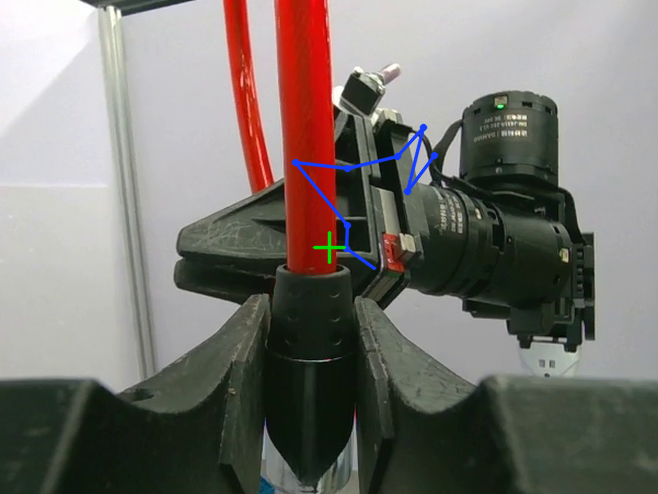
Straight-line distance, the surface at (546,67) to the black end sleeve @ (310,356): 798 millimetres.
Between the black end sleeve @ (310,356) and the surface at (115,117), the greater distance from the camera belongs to the surface at (115,117).
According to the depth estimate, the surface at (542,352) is 522 millimetres from the camera.
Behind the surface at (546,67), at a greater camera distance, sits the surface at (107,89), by 201 millimetres.
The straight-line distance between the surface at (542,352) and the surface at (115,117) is 898 millimetres.
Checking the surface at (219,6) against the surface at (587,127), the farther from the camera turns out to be the surface at (219,6).
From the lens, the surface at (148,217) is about 999 millimetres away.
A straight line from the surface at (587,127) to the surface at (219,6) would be 696 millimetres long.
